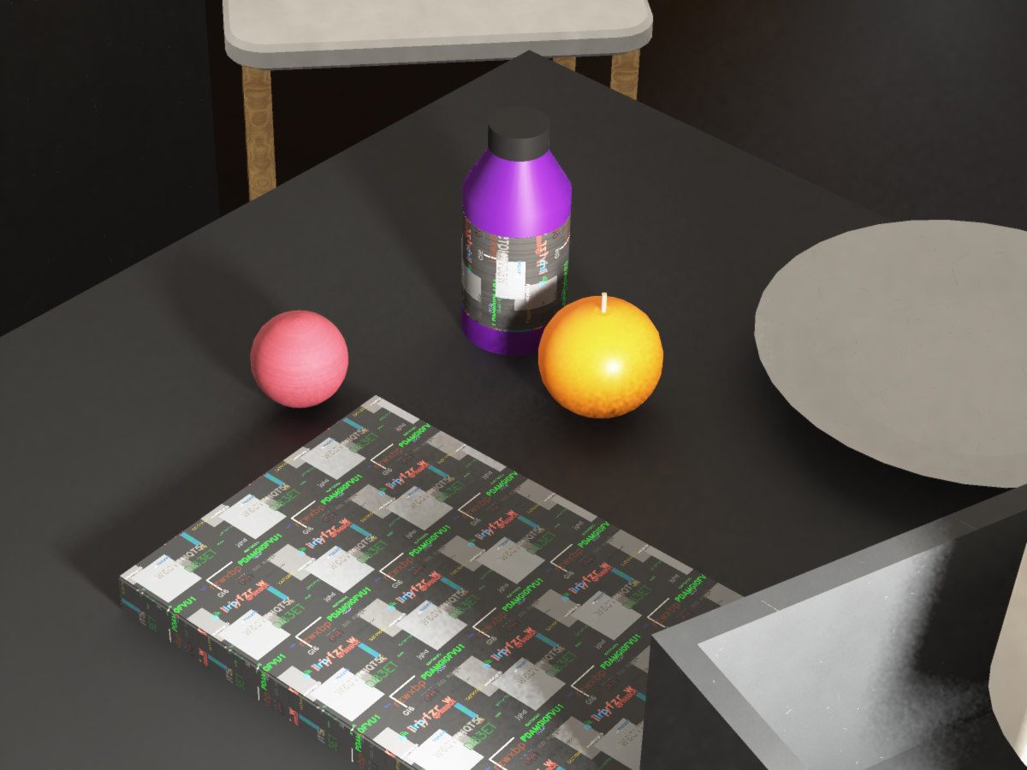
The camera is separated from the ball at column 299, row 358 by 1.067 metres.
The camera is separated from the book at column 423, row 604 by 0.964 metres.
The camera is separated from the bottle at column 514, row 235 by 1.090 metres.
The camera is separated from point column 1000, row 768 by 0.920 metres.
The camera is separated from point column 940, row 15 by 3.252 metres.
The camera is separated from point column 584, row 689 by 0.927 metres.
